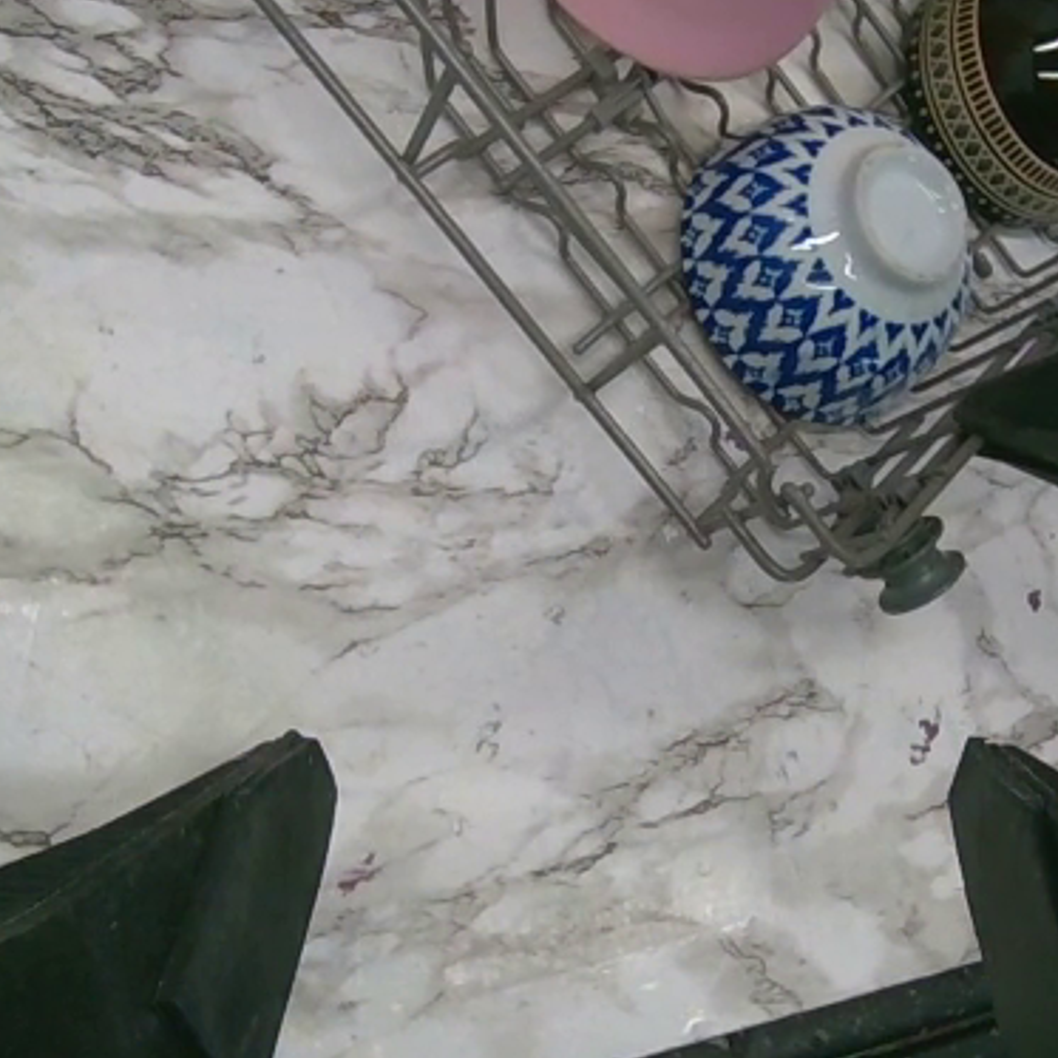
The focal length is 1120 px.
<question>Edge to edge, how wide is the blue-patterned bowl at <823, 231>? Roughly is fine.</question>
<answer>10 cm</answer>
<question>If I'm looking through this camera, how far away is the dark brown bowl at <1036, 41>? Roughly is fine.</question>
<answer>41 cm</answer>
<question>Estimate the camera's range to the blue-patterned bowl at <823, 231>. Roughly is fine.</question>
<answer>36 cm</answer>
